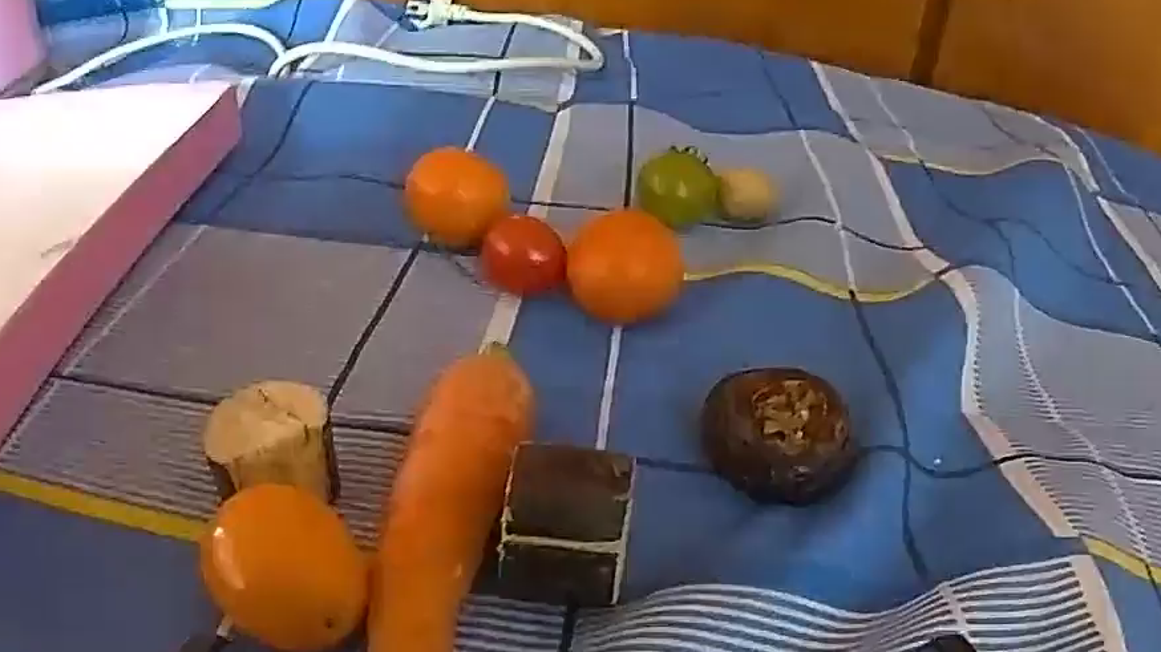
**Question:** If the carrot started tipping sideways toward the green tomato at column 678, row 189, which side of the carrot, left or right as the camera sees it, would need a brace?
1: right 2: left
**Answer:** 1

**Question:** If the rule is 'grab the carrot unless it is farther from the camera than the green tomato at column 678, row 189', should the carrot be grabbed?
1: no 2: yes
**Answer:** 2

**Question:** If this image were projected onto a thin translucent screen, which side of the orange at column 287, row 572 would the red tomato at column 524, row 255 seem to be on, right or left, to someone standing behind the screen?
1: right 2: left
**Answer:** 2

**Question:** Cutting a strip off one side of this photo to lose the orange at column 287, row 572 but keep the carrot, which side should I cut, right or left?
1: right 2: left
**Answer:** 2

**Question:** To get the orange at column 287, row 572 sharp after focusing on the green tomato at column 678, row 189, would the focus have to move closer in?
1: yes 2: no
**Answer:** 1

